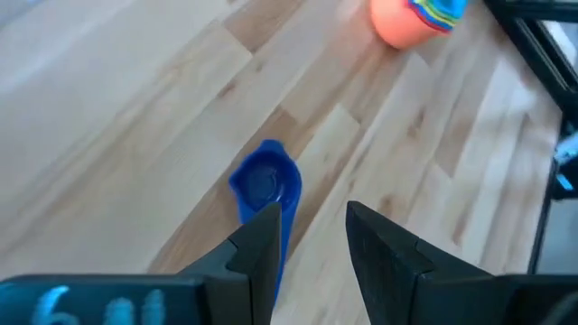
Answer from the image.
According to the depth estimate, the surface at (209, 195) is 22.4 cm from the camera.
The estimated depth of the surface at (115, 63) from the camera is 20.8 cm.
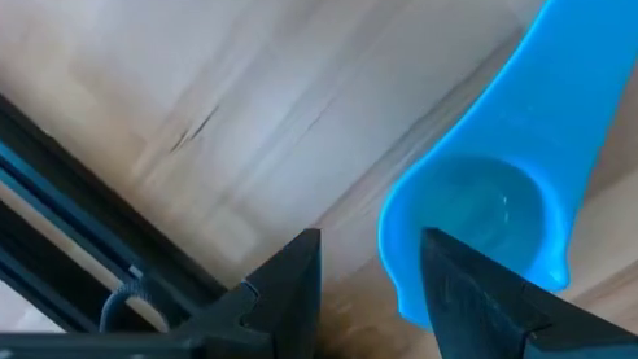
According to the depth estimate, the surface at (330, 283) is 19.9 cm from the camera.
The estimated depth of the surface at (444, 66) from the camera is 15.1 cm.
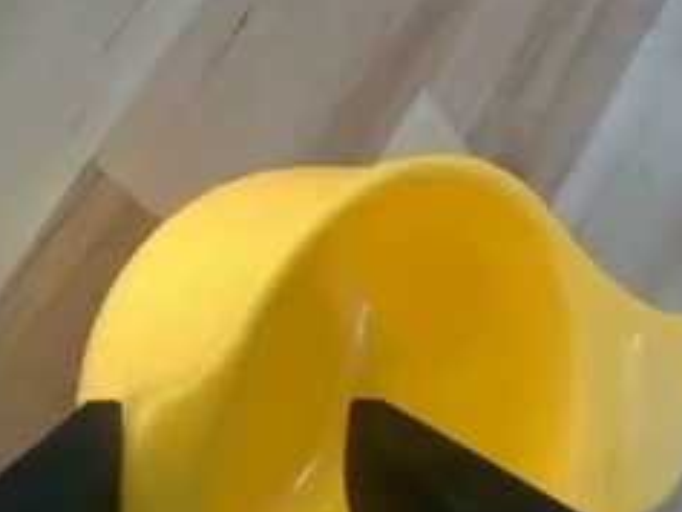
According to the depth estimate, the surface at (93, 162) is 12.8 cm from the camera.
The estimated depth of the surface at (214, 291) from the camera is 10.7 cm.
